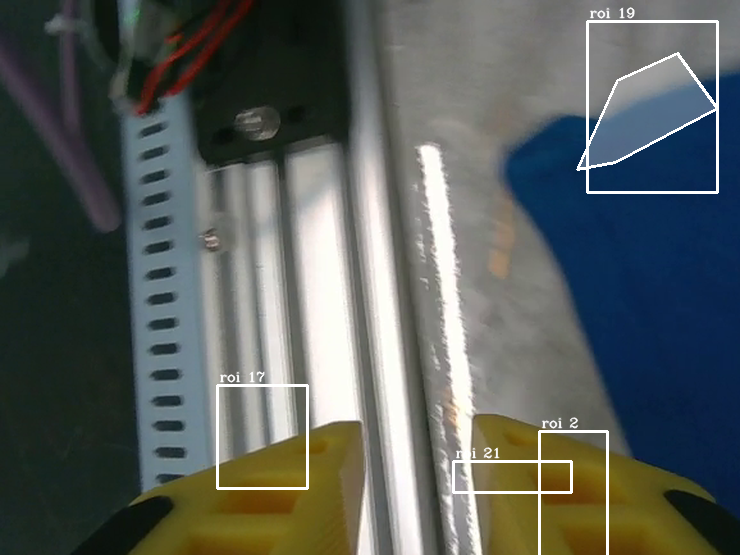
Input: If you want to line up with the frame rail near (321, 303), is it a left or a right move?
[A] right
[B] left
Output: B
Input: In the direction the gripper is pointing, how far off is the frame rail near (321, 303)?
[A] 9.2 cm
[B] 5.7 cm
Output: A
